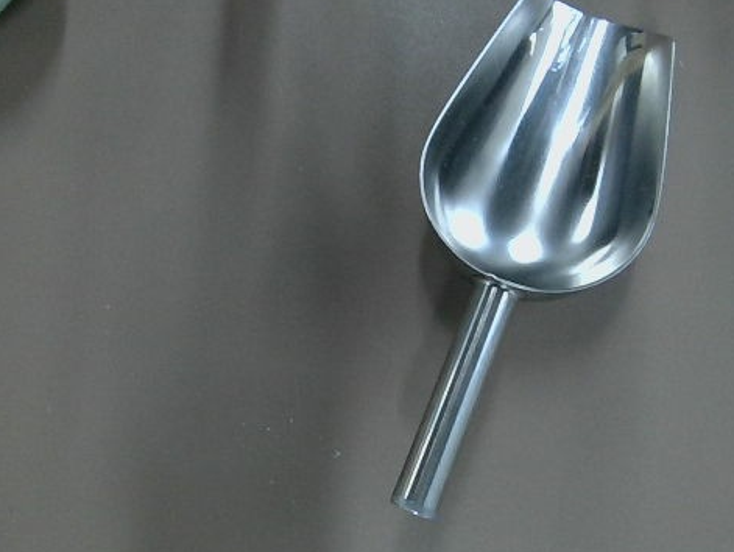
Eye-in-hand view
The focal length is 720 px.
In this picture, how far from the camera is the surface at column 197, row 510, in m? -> About 0.324 m.
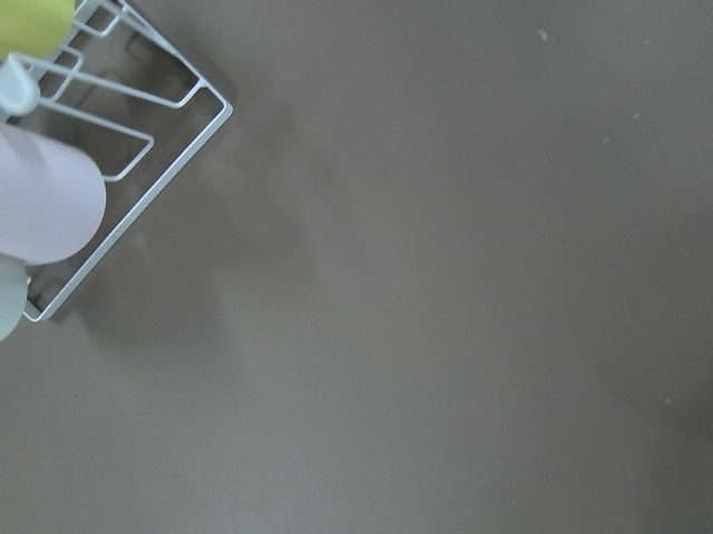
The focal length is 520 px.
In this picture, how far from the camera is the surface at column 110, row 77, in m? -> About 0.379 m.
